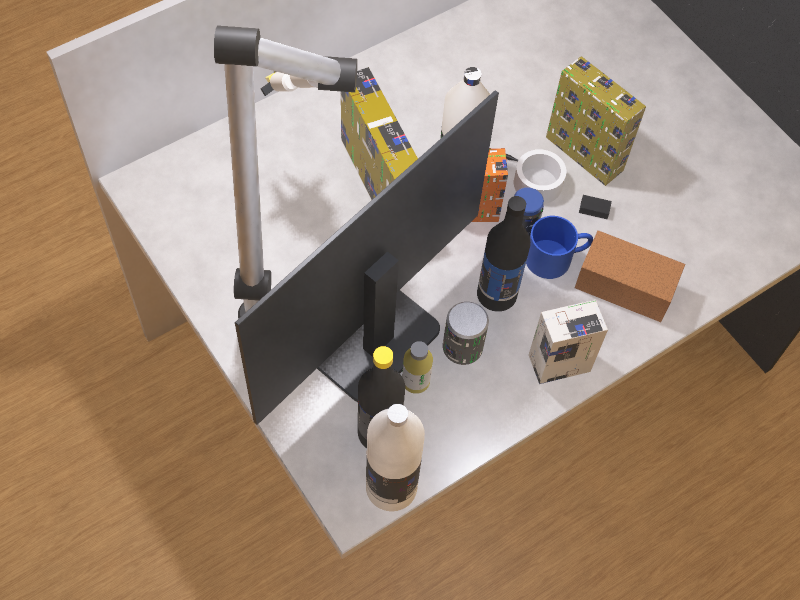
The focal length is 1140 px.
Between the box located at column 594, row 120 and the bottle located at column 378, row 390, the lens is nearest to the bottle.
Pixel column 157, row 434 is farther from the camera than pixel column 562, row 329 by 0.79 m.
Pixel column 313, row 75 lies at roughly 1.73 m from the camera.
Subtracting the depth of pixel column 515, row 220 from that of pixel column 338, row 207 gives 0.33 m.
